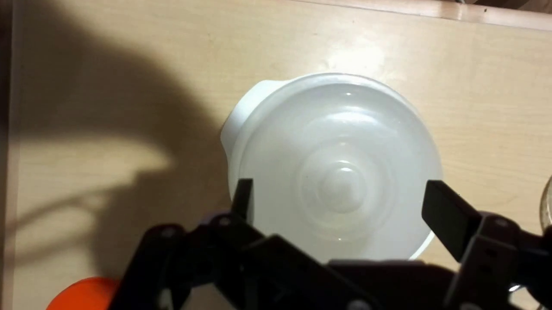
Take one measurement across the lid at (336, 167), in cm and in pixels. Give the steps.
True size: about 18.7 cm
Opposite edges: (229, 167), (441, 167)
Size in the image = 441 - 229 = 212 px
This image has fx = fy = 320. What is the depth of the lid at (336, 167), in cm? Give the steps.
Distance = focal length * true size / size in the image = 320 * 18.7 / 212 = 28.2 cm
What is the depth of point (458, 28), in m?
0.38
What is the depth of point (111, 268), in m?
0.41
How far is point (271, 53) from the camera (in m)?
0.38
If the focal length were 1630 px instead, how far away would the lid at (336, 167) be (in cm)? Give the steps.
Distance = focal length * true size / size in the image = 1630 * 18.7 / 212 = 143.8 cm
